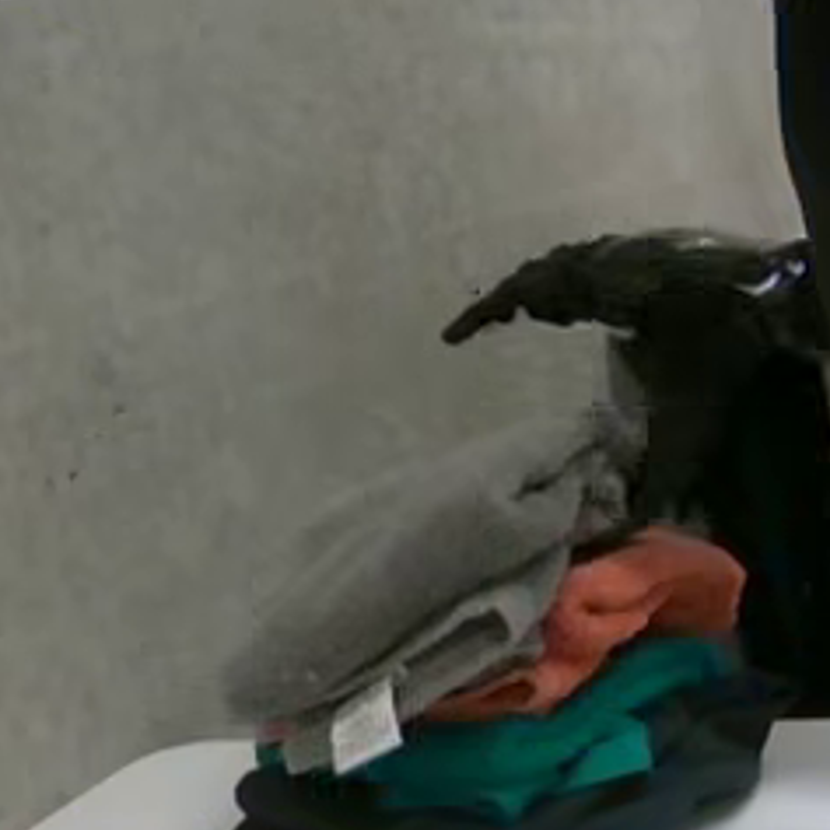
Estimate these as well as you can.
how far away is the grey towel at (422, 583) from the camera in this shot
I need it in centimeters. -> 58.3 centimeters
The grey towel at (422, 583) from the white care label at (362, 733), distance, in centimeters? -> 8.1 centimeters
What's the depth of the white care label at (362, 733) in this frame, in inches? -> 24.3 inches
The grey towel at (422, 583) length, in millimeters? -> 213 millimeters
